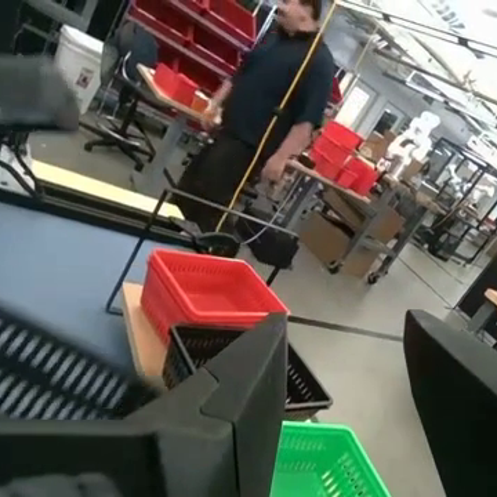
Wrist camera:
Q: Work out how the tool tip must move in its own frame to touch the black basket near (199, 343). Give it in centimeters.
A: 11.1 cm left, 18.2 cm down, 28.2 cm forward
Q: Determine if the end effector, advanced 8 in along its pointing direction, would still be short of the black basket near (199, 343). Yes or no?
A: Yes
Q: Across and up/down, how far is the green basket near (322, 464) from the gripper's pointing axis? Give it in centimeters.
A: 0.9 cm right, 28.6 cm down
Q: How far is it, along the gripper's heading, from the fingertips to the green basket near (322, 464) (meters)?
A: About 0.232 m
